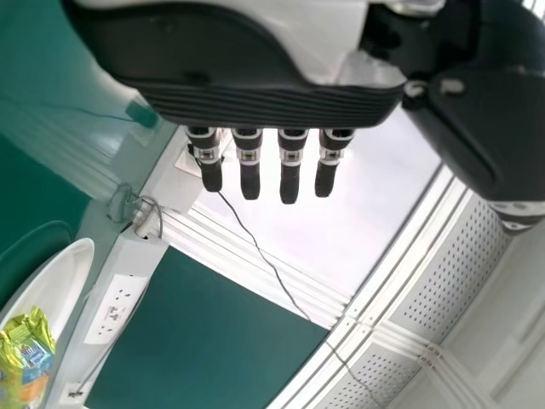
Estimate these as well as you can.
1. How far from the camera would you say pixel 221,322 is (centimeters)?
About 75.3 cm from the camera.
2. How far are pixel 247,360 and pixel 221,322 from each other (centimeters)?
roughly 13.5 cm
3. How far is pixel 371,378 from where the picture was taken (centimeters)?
About 86.6 cm.
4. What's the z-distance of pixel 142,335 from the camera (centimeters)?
72.6 cm, roughly.
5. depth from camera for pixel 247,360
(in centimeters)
78.8 cm.
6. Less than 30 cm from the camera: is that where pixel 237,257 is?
no
